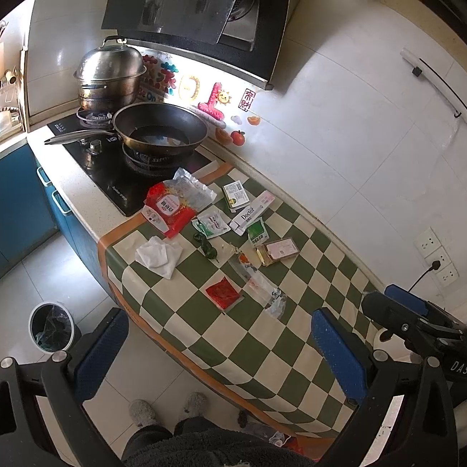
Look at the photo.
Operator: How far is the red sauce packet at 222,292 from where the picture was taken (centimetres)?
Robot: Around 51.1 cm
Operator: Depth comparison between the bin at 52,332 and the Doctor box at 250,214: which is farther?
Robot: The bin
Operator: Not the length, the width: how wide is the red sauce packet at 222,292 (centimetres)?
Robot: Around 6.9 cm
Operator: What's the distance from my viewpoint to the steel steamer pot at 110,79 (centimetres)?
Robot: Around 55.6 cm
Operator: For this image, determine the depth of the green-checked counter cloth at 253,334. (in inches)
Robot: Around 18.8 in
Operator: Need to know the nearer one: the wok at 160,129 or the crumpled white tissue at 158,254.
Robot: The crumpled white tissue
